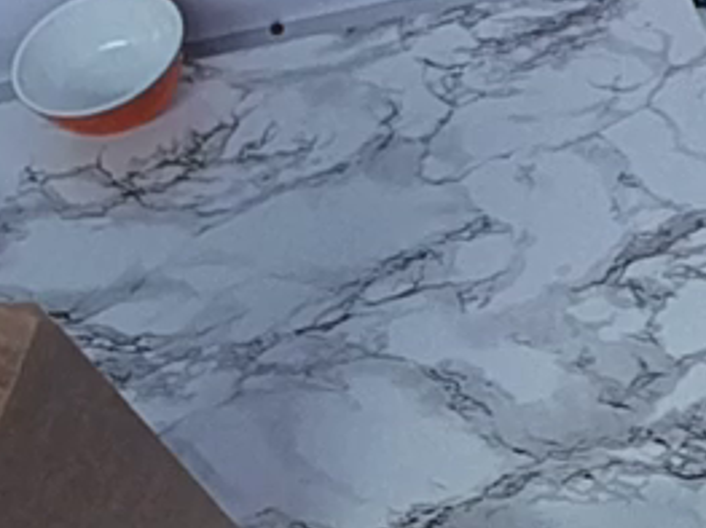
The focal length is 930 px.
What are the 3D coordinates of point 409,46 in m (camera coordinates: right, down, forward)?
(0.039, -0.143, 0.603)

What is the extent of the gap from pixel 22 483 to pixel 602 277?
0.383 meters

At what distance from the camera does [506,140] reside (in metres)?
0.551

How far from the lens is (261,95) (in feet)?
1.962

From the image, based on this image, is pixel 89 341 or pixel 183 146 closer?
pixel 89 341

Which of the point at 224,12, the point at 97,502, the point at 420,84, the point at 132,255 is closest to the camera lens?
the point at 97,502

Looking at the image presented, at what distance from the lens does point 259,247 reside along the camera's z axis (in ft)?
1.751

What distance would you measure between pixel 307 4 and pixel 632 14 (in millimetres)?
228

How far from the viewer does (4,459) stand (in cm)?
15.9

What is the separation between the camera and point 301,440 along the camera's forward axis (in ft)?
1.532

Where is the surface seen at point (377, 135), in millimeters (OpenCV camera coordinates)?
(15, -79, 567)

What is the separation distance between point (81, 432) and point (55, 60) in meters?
0.463

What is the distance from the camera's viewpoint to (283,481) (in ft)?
1.499

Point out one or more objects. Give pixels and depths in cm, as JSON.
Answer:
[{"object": "orange bowl", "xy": [100, 54], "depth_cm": 59.7}]

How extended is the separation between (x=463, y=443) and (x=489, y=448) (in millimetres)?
14

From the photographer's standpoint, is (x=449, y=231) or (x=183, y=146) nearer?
(x=449, y=231)

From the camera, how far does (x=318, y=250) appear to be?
0.529 m

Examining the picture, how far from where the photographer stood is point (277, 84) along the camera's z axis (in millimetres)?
602
